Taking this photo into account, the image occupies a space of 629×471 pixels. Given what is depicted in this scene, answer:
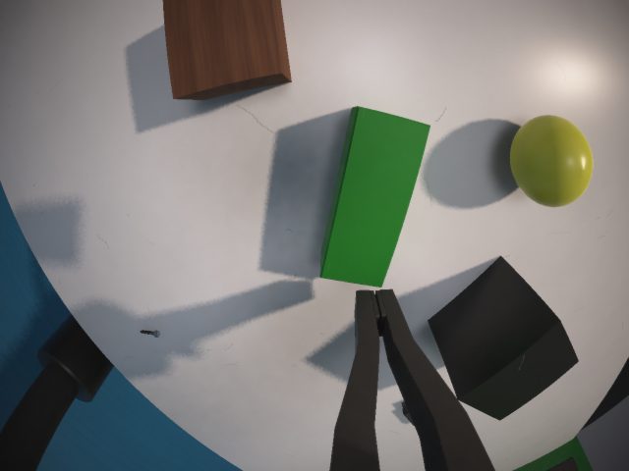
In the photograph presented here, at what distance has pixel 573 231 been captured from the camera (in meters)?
0.130

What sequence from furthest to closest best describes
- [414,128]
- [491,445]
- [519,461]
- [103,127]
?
1. [519,461]
2. [491,445]
3. [103,127]
4. [414,128]

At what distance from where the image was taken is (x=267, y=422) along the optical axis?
0.220 meters

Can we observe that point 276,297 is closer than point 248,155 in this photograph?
No

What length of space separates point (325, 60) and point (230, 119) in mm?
50

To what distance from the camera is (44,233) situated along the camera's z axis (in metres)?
0.147

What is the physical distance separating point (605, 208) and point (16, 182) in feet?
1.437

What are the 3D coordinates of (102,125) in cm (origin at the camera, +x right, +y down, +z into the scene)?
(-11.6, -6.1, 11.6)

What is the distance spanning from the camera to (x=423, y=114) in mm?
112

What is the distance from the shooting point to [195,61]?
0.081 metres

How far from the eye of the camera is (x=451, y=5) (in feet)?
0.289

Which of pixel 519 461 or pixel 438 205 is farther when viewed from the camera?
pixel 519 461

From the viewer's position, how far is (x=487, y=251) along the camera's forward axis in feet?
0.455

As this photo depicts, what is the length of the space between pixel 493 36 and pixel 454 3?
0.081 ft

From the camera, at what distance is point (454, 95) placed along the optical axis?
0.351 ft

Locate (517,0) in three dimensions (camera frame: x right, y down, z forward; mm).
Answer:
(102, -119, 80)

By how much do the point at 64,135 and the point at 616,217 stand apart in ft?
1.247
